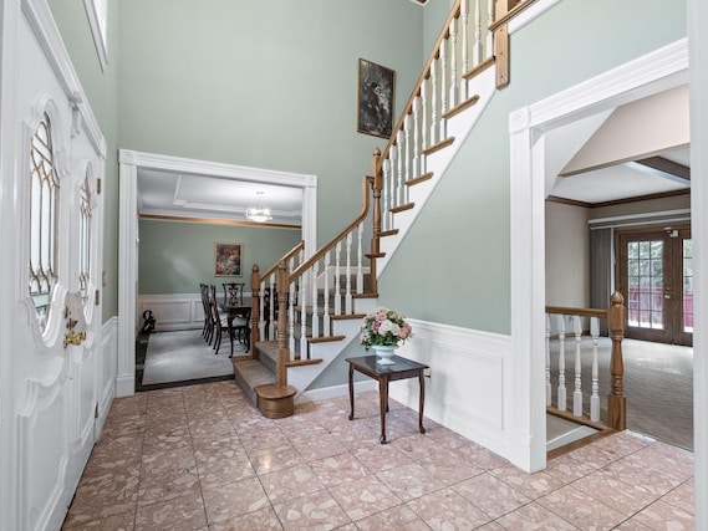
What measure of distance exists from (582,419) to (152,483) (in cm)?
328

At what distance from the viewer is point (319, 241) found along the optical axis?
15.6ft

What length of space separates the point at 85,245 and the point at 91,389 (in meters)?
0.98

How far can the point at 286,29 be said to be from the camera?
462 centimetres

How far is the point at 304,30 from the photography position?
474 centimetres

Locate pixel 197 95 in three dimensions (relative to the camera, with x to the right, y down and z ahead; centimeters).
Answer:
(-177, -192, 412)

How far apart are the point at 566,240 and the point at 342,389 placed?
5938mm

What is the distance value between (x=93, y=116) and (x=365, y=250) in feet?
10.6

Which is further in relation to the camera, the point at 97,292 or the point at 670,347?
the point at 670,347

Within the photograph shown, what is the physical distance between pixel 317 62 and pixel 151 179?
3.32 metres

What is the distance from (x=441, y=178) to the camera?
3082mm

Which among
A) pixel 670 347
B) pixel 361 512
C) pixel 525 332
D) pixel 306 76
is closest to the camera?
pixel 361 512

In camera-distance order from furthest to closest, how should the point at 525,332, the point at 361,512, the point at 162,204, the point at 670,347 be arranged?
the point at 162,204 > the point at 670,347 > the point at 525,332 > the point at 361,512

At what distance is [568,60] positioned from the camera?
2.16 metres

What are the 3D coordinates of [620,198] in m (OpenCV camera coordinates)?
(5.09, -1.29, 7.02)

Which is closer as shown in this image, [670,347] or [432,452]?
[432,452]

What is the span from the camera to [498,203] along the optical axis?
2548 mm

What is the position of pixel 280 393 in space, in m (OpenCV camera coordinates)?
(-0.64, 1.11, 3.17)

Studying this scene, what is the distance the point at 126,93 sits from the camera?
3.79 metres

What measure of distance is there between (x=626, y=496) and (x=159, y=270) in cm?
849

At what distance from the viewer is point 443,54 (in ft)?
10.8

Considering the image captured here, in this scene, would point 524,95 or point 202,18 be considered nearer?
point 524,95

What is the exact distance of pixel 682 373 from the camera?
4.61m
